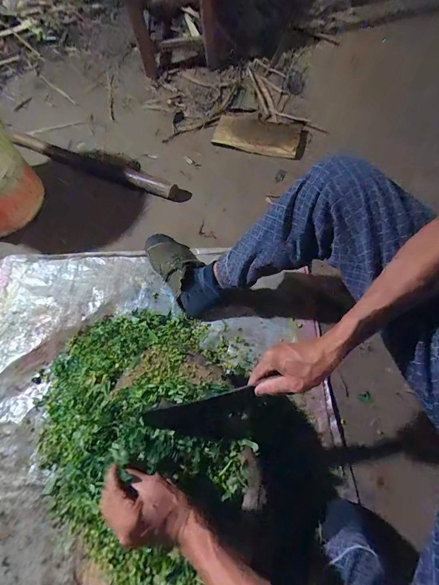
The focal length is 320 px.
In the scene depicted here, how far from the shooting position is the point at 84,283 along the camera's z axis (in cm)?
85.1

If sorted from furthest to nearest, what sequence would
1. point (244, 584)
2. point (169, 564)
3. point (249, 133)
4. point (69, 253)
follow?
point (249, 133), point (69, 253), point (169, 564), point (244, 584)

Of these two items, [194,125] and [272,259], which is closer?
[272,259]

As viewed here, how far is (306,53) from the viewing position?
1210 millimetres

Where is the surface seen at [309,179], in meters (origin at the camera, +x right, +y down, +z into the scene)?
(0.139, -0.174, 0.487)

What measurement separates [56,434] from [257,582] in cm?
54.7

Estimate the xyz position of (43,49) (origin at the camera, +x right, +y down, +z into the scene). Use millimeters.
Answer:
(-720, -997, 1295)

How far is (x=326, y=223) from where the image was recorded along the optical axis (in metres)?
0.49

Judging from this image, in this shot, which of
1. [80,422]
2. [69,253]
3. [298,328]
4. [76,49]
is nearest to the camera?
[80,422]

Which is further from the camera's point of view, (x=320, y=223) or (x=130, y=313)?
(x=130, y=313)

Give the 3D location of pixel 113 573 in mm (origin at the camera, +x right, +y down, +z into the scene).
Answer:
(-165, 438, 492)

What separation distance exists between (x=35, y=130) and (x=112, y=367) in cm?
98.6

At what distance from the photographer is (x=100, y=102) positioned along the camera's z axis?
1095mm

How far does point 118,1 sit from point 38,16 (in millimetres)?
372

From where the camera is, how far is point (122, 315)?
818 millimetres

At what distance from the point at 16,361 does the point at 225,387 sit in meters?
0.54

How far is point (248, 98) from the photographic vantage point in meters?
1.09

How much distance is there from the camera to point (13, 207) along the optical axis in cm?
87.8

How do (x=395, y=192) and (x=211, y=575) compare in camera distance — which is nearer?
(x=211, y=575)

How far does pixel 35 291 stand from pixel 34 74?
0.95m

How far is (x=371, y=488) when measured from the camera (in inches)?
25.12

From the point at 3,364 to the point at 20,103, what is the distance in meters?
0.98

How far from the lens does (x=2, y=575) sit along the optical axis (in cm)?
61.8
